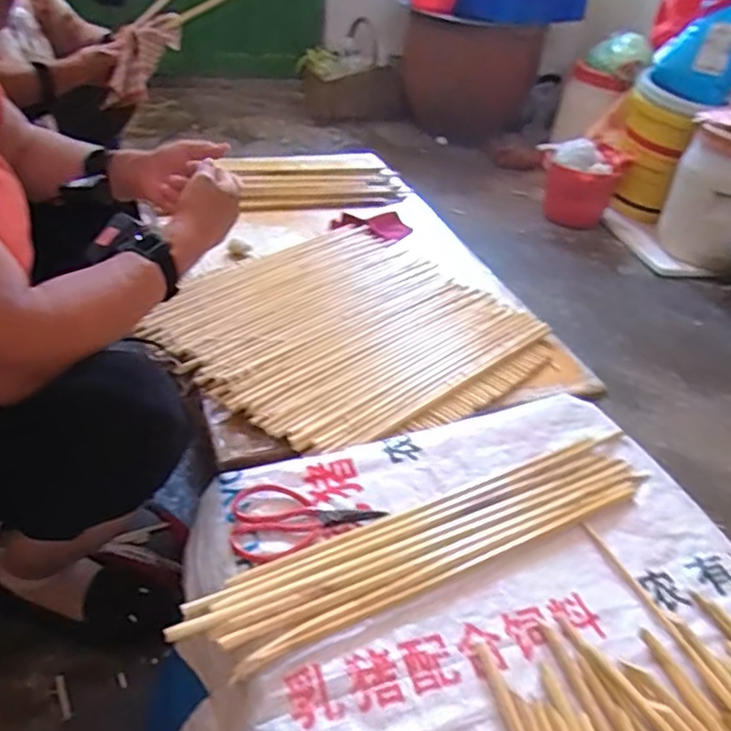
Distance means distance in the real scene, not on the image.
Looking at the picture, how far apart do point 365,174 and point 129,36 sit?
0.516m

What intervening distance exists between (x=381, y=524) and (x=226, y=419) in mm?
269

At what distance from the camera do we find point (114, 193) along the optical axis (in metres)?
0.809

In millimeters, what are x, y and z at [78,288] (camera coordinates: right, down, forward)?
(-257, -69, 571)

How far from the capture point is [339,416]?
759 millimetres

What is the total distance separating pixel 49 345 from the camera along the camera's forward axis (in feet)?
1.748

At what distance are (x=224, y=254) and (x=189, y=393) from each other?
35.6cm

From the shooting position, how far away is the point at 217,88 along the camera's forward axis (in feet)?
7.734

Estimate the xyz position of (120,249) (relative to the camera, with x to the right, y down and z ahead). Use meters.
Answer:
(-0.240, -0.113, 0.625)

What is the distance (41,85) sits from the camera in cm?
117.7

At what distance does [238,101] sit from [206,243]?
193.6cm

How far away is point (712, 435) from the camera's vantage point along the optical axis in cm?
116.9

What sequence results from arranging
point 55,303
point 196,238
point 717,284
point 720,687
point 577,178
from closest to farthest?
point 720,687 → point 55,303 → point 196,238 → point 717,284 → point 577,178

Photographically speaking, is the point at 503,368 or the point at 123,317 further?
the point at 503,368

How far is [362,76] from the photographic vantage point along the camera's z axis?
2148 millimetres

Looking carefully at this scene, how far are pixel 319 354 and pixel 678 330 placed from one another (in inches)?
36.99

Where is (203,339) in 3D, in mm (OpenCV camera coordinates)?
(-218, -35, 857)

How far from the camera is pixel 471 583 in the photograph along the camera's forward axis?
55.4 centimetres

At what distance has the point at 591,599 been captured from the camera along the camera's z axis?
0.553 meters

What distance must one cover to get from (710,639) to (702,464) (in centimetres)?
65.2

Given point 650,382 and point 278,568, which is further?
point 650,382

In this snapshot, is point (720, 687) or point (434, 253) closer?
point (720, 687)

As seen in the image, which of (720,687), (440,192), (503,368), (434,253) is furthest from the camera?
(440,192)
